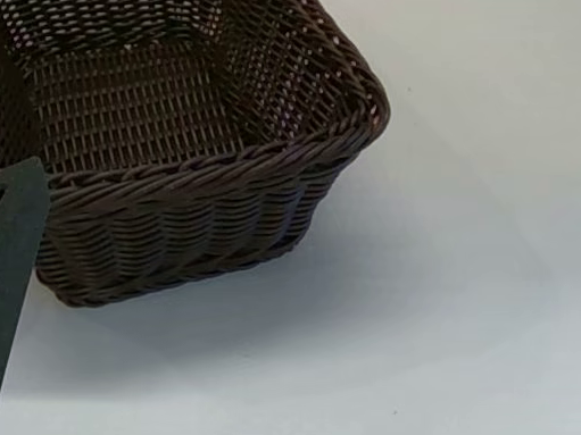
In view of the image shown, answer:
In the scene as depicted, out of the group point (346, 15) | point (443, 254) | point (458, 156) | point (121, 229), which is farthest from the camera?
point (346, 15)

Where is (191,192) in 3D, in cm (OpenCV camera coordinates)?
(-4.2, -1.1, 31.2)

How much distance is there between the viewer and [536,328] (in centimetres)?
35.9

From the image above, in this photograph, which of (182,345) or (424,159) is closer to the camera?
(182,345)

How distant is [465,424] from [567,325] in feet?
0.273

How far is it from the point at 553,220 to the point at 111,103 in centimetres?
28.9

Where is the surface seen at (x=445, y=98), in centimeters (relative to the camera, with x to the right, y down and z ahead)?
(10.8, -8.4, 51.9)

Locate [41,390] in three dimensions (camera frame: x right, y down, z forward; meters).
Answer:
(-0.110, 0.076, 0.320)

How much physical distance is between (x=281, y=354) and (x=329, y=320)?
0.104ft

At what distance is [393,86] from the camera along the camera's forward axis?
20.90 inches

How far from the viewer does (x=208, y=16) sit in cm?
54.6

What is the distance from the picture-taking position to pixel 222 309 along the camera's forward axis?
1.184 ft

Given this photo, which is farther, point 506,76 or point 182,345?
point 506,76

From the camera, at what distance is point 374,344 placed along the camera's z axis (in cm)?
34.8

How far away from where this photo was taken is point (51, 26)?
0.525m

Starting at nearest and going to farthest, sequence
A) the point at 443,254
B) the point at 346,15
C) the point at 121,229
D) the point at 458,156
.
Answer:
the point at 121,229 < the point at 443,254 < the point at 458,156 < the point at 346,15

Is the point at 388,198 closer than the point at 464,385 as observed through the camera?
No

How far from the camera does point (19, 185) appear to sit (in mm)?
110

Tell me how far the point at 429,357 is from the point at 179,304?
0.403 ft

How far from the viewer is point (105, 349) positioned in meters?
0.340

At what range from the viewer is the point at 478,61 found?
56.0cm

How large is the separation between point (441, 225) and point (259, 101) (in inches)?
5.39

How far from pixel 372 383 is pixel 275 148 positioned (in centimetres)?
11.3
